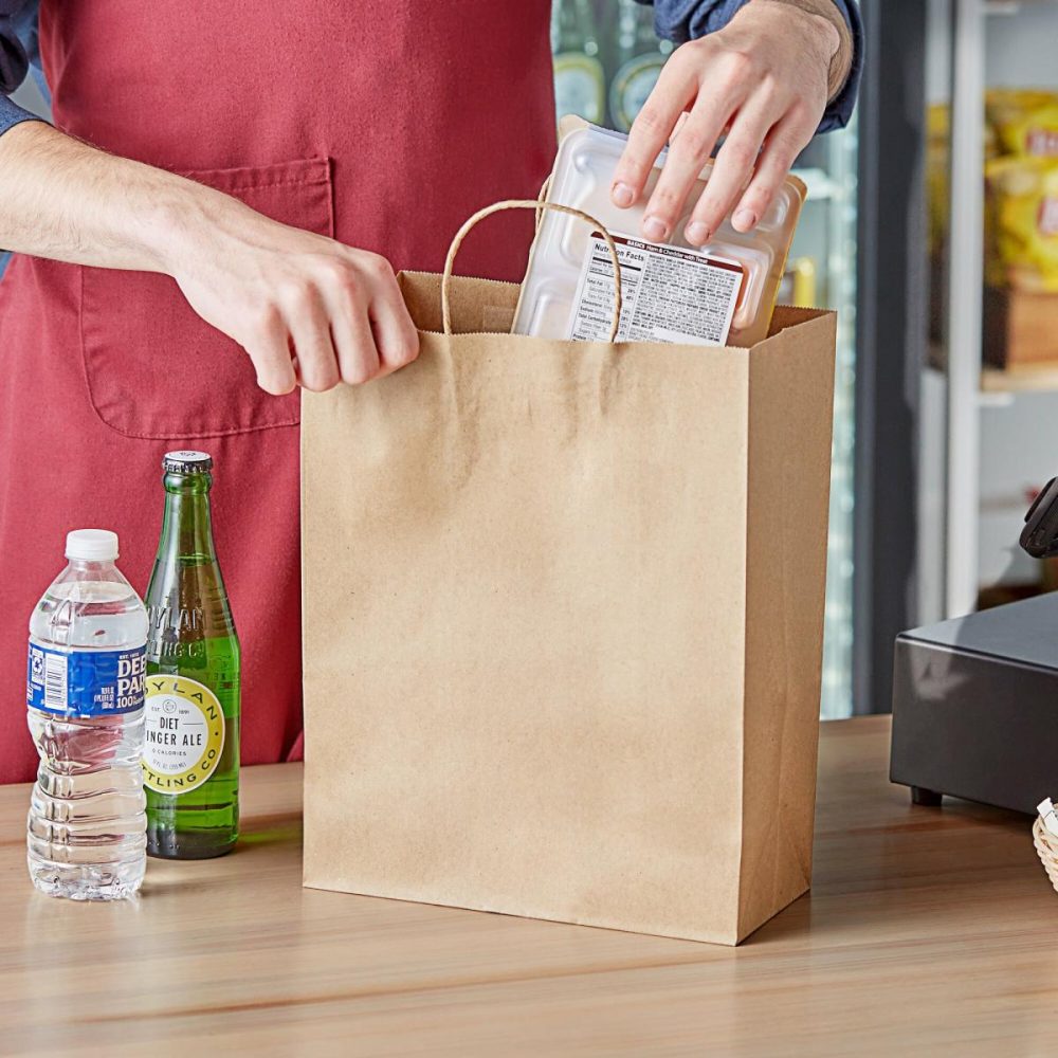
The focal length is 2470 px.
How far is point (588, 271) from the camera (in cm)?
136.2
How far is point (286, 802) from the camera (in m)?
1.533
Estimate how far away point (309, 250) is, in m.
1.356
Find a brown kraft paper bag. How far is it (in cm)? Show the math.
Location: (566, 620)
Edges: (555, 916), (577, 345)
Apparent size = sqrt((577 - 555)^2 + (916 - 345)^2) = 571 px
Actual size ≈ 31.2 cm
Depth = focal length * actual size / apparent size = 2470 * 31.2 / 571 = 135.0 cm
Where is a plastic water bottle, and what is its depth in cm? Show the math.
Location: (89, 726)
Edges: (86, 897), (89, 529)
Apparent size = sqrt((89 - 86)^2 + (897 - 529)^2) = 368 px
Actual size ≈ 20.7 cm
Depth = focal length * actual size / apparent size = 2470 * 20.7 / 368 = 138.9 cm
